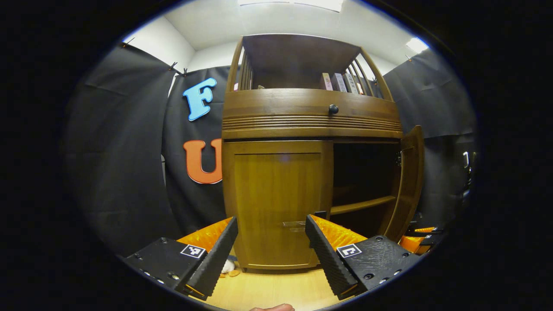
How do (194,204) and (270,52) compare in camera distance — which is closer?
(270,52)

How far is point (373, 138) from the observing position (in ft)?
0.999

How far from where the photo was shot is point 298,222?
0.312m

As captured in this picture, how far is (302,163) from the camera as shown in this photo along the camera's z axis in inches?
11.89

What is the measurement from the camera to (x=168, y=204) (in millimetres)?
608

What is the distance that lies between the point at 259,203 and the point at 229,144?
6.55 inches

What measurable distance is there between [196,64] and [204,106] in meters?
0.769

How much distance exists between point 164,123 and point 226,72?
597 millimetres

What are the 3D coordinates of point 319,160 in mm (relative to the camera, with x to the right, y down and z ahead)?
(99, 10, 303)

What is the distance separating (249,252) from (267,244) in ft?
0.235

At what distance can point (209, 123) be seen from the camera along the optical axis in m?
0.741

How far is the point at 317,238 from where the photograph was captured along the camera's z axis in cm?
10.2

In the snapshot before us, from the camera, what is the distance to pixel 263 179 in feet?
0.986

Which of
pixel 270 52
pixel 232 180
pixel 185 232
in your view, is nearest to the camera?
pixel 232 180

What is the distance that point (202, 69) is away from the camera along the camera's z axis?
759mm

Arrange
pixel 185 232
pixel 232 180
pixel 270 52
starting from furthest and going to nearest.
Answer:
1. pixel 185 232
2. pixel 270 52
3. pixel 232 180

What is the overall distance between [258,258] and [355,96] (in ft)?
2.037

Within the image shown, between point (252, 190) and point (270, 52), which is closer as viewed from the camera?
point (252, 190)

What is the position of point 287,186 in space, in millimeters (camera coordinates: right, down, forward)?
(25, 75, 304)

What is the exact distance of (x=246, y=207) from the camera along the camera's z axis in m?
0.302

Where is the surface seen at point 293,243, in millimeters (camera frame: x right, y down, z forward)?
(50, 278, 316)

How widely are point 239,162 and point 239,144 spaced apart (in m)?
0.045

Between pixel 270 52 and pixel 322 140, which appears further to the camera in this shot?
pixel 270 52
